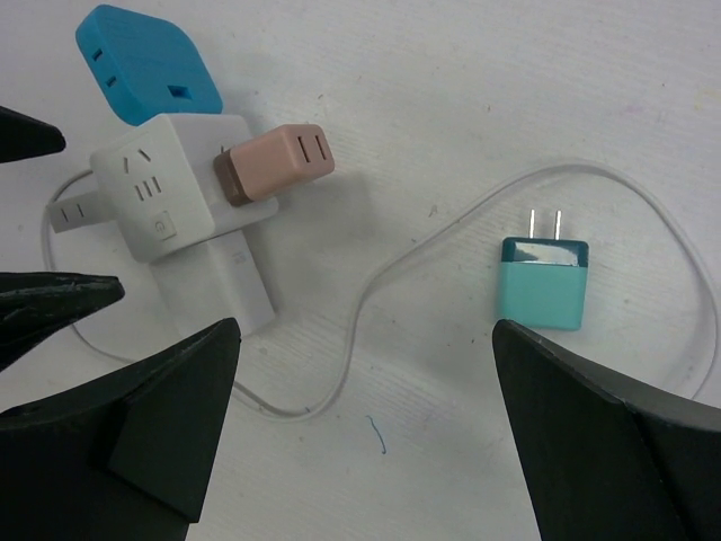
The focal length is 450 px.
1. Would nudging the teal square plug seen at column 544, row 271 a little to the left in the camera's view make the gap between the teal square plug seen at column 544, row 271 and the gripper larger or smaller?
smaller
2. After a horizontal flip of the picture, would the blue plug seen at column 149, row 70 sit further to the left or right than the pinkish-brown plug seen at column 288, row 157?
right
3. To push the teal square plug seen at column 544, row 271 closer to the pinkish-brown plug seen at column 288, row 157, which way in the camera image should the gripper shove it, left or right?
left
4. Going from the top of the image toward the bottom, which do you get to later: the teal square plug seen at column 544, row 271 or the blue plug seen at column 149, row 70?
the teal square plug
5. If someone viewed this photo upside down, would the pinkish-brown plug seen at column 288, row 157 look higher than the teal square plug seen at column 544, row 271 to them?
no
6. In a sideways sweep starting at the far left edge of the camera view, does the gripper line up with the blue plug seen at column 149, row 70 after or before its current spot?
before
